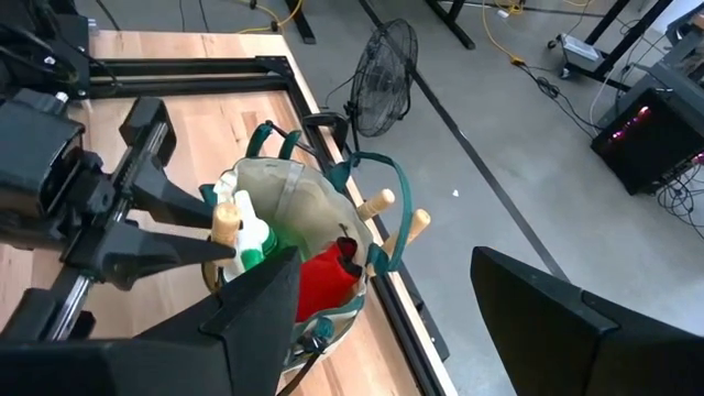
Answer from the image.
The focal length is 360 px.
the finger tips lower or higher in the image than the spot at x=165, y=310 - Higher.
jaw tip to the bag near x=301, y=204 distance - 30.5 cm.
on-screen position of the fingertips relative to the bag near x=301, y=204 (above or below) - Below.
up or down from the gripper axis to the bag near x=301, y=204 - Down.
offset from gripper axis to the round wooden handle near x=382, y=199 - 1.2 cm to the right, 6.8 cm down.
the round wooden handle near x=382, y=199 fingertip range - 23.9 cm.
